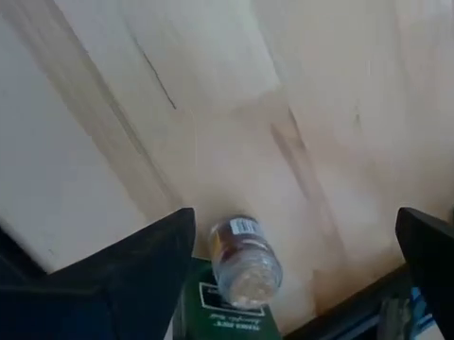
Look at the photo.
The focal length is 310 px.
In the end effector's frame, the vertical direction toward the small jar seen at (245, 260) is down.
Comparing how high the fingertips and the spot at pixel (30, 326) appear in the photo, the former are higher.
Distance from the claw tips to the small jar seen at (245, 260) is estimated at 0.088 meters.
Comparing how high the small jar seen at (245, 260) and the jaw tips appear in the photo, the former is lower.
